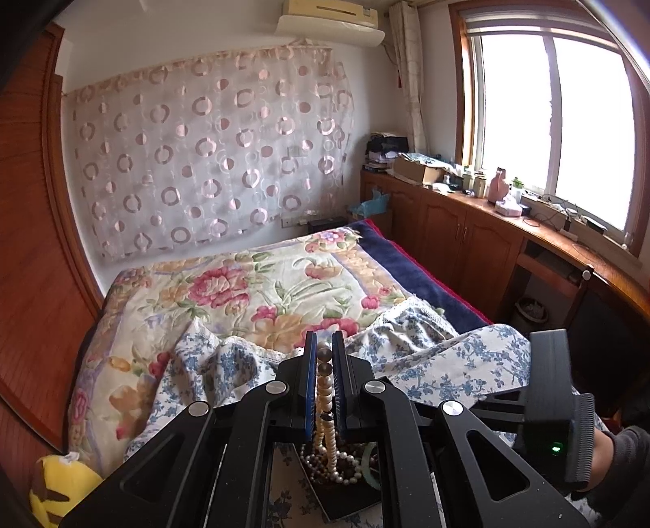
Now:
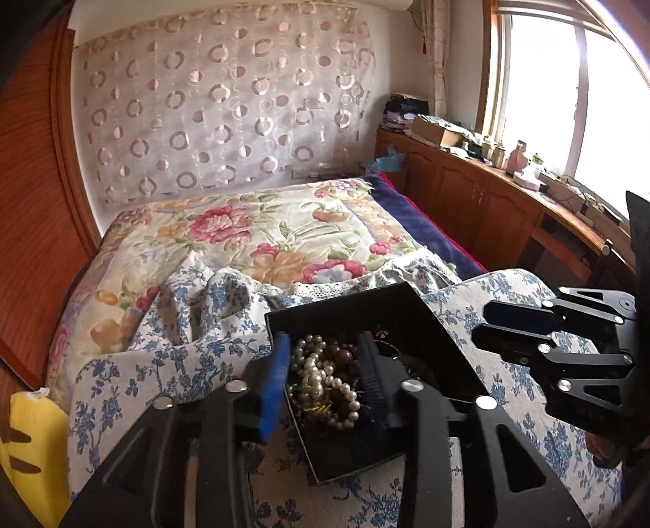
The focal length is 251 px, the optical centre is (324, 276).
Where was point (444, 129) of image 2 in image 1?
[425, 166]
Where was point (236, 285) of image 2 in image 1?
[243, 355]
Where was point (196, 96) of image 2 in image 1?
[184, 151]
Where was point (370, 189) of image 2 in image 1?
[358, 238]
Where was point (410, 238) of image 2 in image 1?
[400, 287]
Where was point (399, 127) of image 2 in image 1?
[381, 167]
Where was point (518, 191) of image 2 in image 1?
[500, 221]
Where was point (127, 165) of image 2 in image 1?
[122, 220]
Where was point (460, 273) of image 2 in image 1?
[449, 317]
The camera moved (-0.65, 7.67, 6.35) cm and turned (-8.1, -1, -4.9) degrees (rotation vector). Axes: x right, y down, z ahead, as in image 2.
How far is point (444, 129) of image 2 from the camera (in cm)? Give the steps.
Same point in image 1: (425, 166)
Lens distortion: too large to triangulate
Depth: about 126.4 cm
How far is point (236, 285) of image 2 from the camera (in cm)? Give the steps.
Same point in image 1: (243, 355)
Lens distortion: too large to triangulate
Depth: about 55.2 cm
